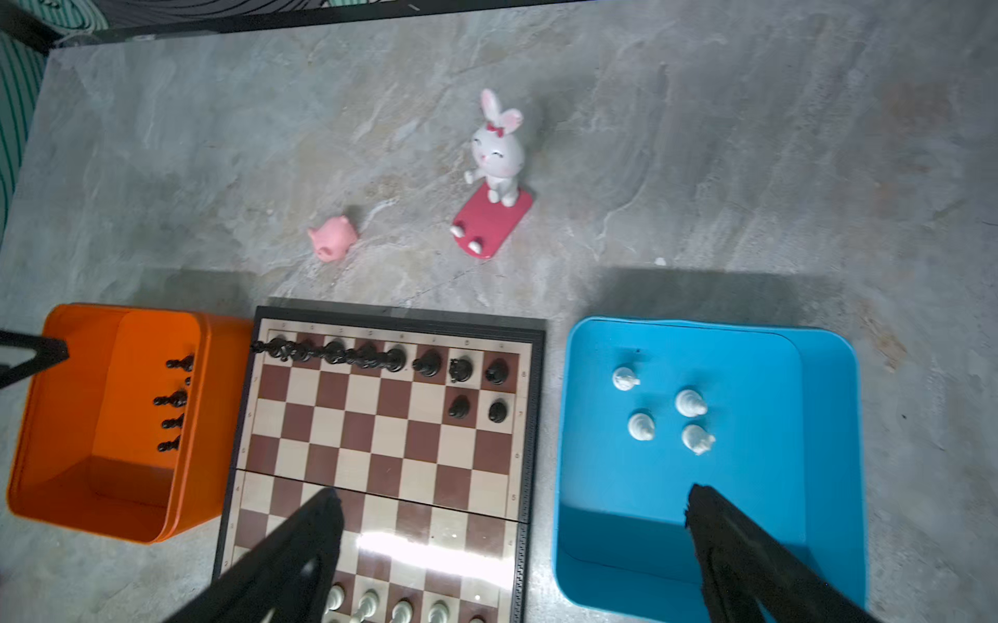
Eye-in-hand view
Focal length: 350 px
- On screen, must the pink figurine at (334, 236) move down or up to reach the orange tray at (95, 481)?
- down
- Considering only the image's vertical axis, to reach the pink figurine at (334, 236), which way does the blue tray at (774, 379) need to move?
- up
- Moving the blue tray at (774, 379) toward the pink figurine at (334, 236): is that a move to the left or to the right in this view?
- left
